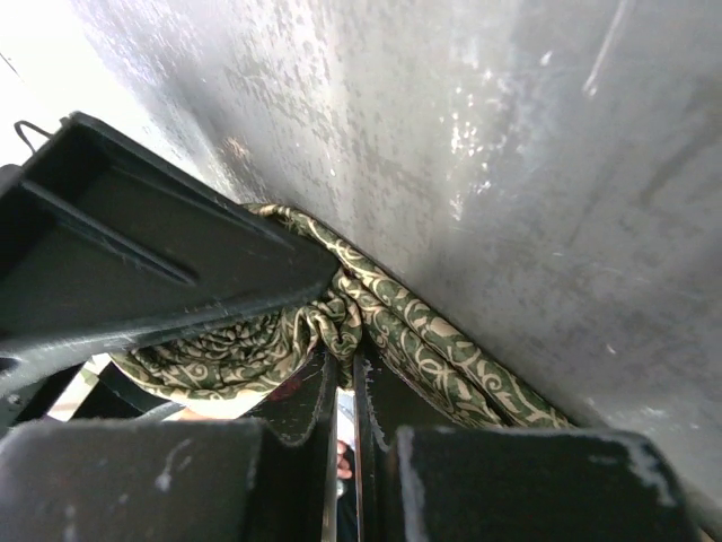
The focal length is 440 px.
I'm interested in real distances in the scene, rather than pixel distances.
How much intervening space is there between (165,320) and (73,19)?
0.449 feet

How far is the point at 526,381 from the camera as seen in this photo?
88 mm

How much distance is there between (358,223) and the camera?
96 mm

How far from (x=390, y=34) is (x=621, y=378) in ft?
0.186

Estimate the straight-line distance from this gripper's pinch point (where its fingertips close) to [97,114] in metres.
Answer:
0.269

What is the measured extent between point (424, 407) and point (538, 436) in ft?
0.166

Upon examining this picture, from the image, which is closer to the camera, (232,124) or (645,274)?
(645,274)

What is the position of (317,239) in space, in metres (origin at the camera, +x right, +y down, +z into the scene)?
(-0.011, -0.009, 0.113)

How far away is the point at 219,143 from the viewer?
0.436 feet

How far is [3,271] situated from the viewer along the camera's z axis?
10.5 centimetres

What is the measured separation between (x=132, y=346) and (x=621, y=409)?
0.104 metres

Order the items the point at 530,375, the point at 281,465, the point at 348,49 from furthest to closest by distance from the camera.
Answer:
the point at 530,375 > the point at 348,49 > the point at 281,465

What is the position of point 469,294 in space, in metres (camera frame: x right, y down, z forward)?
(0.020, 0.004, 0.081)

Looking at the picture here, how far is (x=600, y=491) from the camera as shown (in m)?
0.031

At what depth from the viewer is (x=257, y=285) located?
0.107m

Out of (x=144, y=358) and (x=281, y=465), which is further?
(x=144, y=358)

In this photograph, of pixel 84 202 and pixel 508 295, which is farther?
pixel 84 202

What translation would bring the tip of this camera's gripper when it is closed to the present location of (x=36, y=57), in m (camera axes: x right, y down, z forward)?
(-0.248, -0.189, 0.191)

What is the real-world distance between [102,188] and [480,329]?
103 millimetres

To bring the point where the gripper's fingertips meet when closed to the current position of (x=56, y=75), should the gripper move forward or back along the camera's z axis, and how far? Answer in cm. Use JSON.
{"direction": "forward", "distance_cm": 17.8}

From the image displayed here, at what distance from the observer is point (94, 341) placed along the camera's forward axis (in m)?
0.102

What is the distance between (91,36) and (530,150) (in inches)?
7.03

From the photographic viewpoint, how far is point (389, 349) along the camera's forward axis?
0.106 m

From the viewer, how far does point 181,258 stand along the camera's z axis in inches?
4.28

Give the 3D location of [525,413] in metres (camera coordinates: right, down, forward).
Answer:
(0.032, 0.027, 0.085)

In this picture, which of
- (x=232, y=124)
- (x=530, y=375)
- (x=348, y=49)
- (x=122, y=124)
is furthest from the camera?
(x=122, y=124)

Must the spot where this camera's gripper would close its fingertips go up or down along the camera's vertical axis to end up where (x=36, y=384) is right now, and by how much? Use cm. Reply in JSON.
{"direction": "down", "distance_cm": 2.0}
